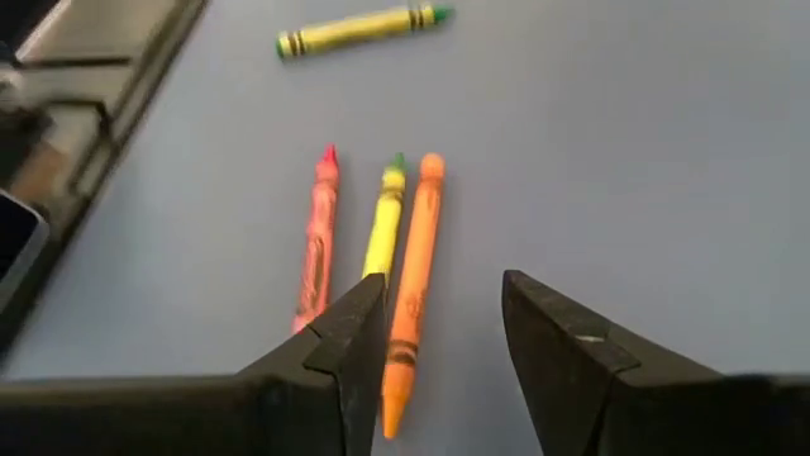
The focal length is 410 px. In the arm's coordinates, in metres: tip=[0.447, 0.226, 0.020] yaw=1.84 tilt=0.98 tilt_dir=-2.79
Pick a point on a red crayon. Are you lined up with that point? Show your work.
Red crayon: at (315, 236)
Spot straight below the gripper: (447, 323)
Error right in the picture ≈ -0.041 m
Error up in the picture ≈ 0.028 m
Picture right, in the arm's axes = (cos(yaw), sin(yaw)) = (cos(1.84), sin(1.84)) = (-0.266, 0.964)
Picture up, in the arm's axes = (-sin(yaw), cos(yaw)) = (-0.964, -0.266)
Move = error right · picture right + error up · picture up = -0.041 · (-0.266, 0.964) + 0.028 · (-0.964, -0.266) = (-0.016, -0.047) m
New position = tip + move = (0.447, 0.226) + (-0.016, -0.047) = (0.431, 0.179) m
Distance to move = √((-0.016)² + (-0.047)²) = 0.050 m
Lined up (within 0.02 m)? 0.050 ≥ 0.02, so no
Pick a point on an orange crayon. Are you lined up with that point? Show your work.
Orange crayon: at (414, 278)
Spot straight below the gripper: (447, 323)
Error right in the picture ≈ -0.008 m
Error up in the picture ≈ 0.011 m
Picture right, in the arm's axes = (cos(yaw), sin(yaw)) = (cos(1.84), sin(1.84)) = (-0.266, 0.964)
Picture up, in the arm's axes = (-sin(yaw), cos(yaw)) = (-0.964, -0.266)
Move = error right · picture right + error up · picture up = -0.008 · (-0.266, 0.964) + 0.011 · (-0.964, -0.266) = (-0.008, -0.011) m
New position = tip + move = (0.447, 0.226) + (-0.008, -0.011) = (0.439, 0.215) m
Distance to move = √((-0.008)² + (-0.011)²) = 0.014 m
Lined up (within 0.02 m)? 0.014 < 0.02, so yes
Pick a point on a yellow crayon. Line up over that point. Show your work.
Yellow crayon: at (381, 219)
Spot straight below the gripper: (447, 323)
Error right in the picture ≈ -0.020 m
Error up in the picture ≈ 0.033 m
Picture right, in the arm's axes = (cos(yaw), sin(yaw)) = (cos(1.84), sin(1.84)) = (-0.266, 0.964)
Picture up, in the arm's axes = (-sin(yaw), cos(yaw)) = (-0.964, -0.266)
Move = error right · picture right + error up · picture up = -0.020 · (-0.266, 0.964) + 0.033 · (-0.964, -0.266) = (-0.026, -0.028) m
New position = tip + move = (0.447, 0.226) + (-0.026, -0.028) = (0.421, 0.198) m
Distance to move = √((-0.026)² + (-0.028)²) = 0.038 m
Already lined up (within 0.02 m)? 0.038 ≥ 0.02, so no
